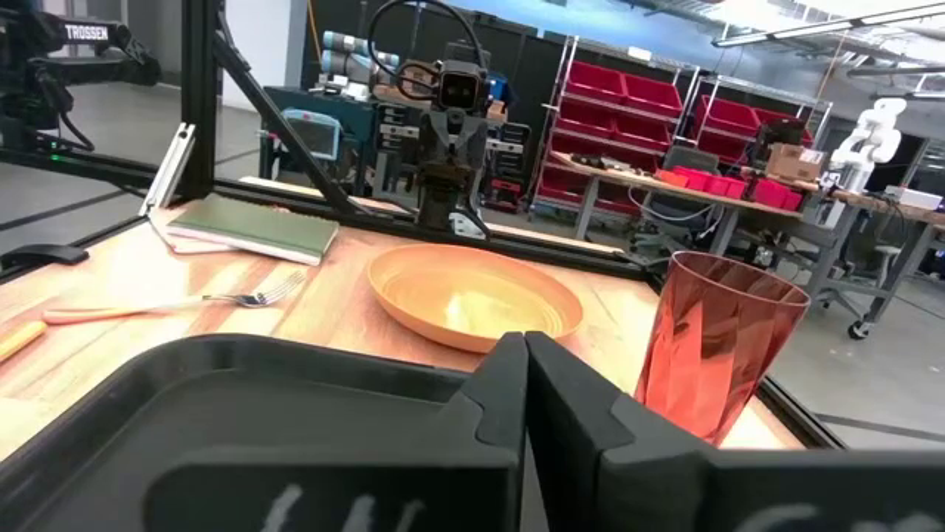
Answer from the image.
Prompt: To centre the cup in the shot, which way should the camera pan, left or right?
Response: right

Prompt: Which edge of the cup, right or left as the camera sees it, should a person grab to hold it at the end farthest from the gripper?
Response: right

